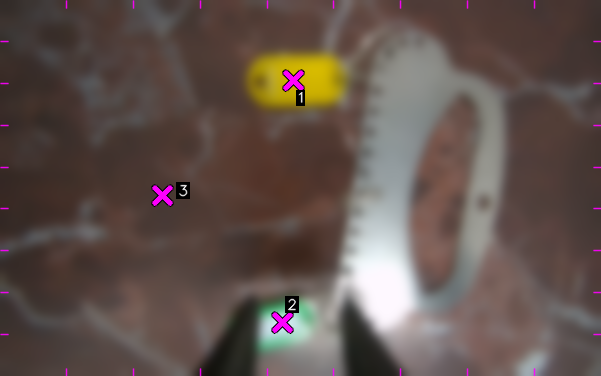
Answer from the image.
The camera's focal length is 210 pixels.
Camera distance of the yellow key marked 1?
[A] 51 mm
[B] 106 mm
[B] 106 mm
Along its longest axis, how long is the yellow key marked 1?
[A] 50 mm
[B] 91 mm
[A] 50 mm
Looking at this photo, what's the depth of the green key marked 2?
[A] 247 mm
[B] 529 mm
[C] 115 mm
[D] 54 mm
[C] 115 mm
